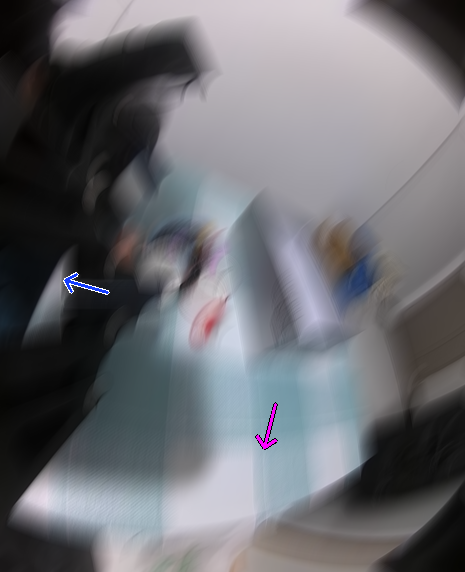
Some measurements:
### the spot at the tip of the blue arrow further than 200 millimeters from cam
nope

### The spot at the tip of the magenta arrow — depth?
147 millimeters

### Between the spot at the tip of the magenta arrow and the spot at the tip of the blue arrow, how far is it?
207 millimeters

